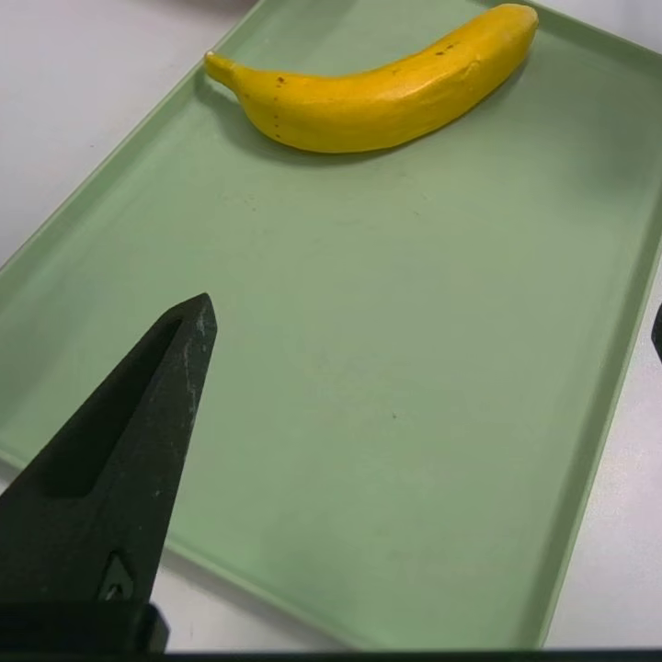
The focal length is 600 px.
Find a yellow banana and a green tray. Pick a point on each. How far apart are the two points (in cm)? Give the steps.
Yellow banana: at (372, 92), depth: about 29.9 cm
Green tray: at (355, 369), depth: about 27.0 cm
Gap across the image: about 13.8 cm
Depth gap = 29.9 - 27.0 = 2.9 cm
Total distance = sqrt(gap across the image^2 + depth gap^2) = sqrt(13.8^2 + 2.9^2) = 14.1 cm
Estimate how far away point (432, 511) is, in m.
0.245
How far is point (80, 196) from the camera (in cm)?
28.6
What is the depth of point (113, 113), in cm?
32.6
